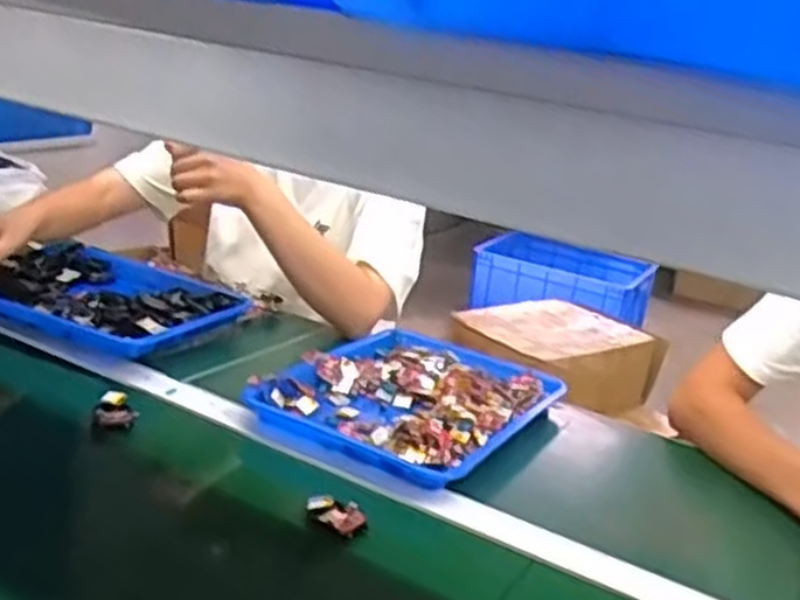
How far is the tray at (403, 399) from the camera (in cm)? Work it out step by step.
Edge pixels: (242, 399), (566, 387)
Real size ≈ 36.1 cm
Apparent size = sqrt((566 - 242)^2 + (399 - 387)^2) = 324 px
Focal length ≈ 920 px
Depth = focal length * real size / apparent size = 920 * 36.1 / 324 = 102.5 cm
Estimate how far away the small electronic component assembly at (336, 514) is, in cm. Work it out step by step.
Edge pixels: (309, 497), (364, 529)
Real size ≈ 5.5 cm
Apparent size = sqrt((364 - 309)^2 + (529 - 497)^2) = 64 px
Depth = focal length * real size / apparent size = 920 * 5.5 / 64 = 79.1 cm
